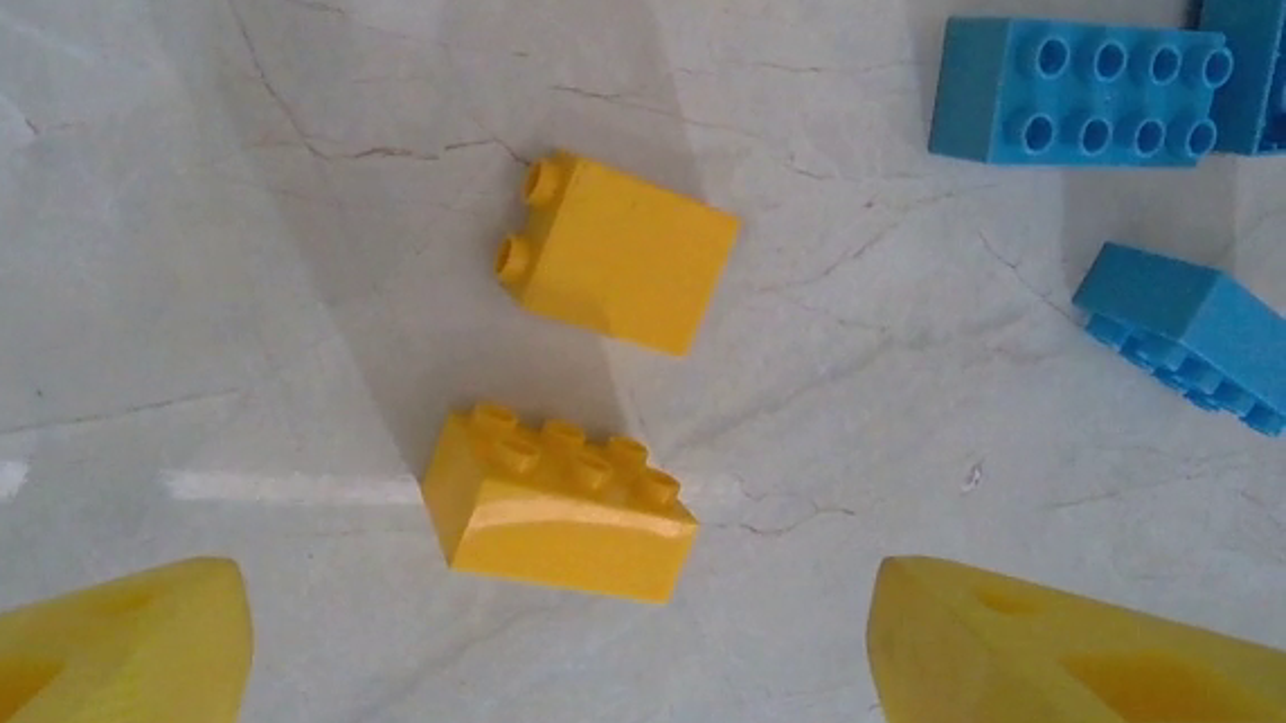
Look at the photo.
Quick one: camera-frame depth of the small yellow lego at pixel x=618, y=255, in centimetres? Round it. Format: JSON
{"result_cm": 17}
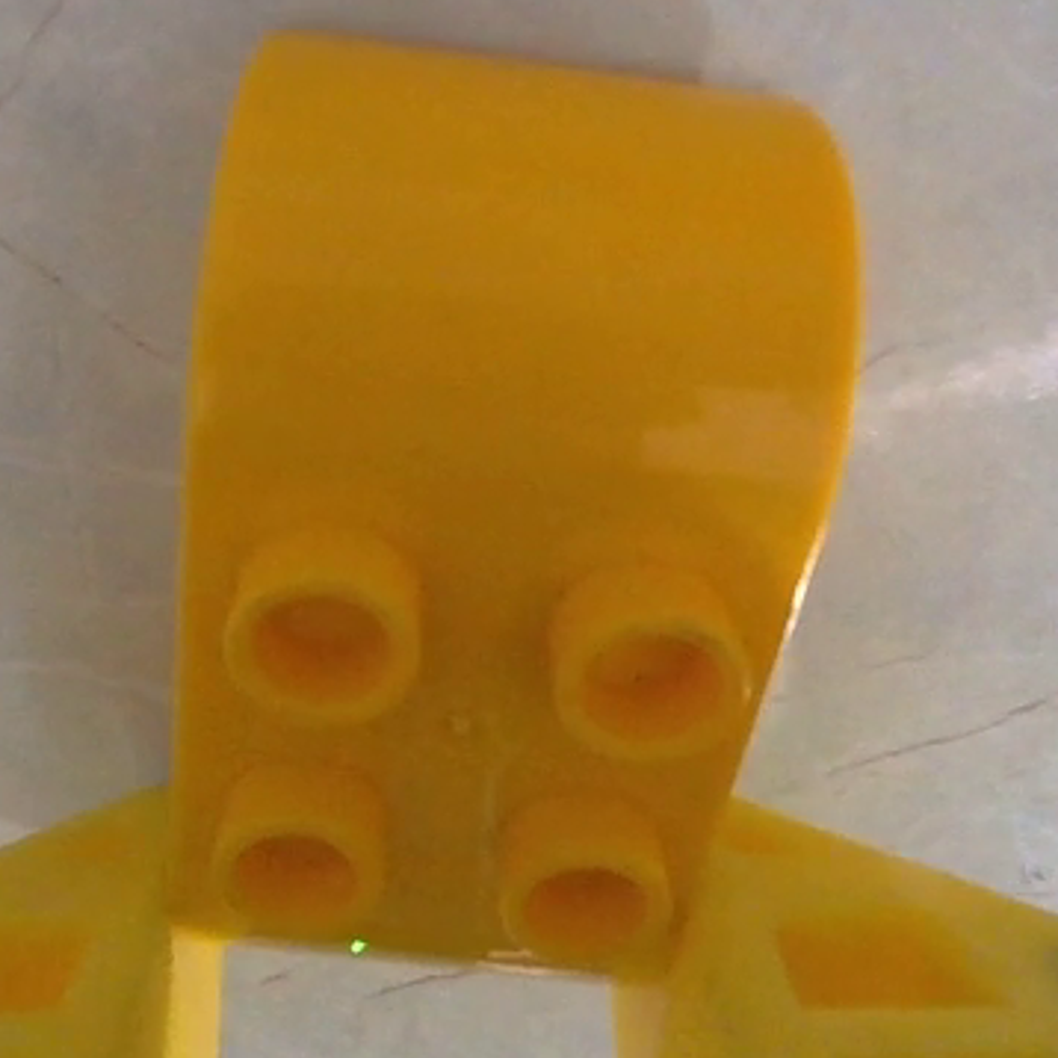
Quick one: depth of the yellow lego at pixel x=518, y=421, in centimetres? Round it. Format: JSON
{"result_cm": 5}
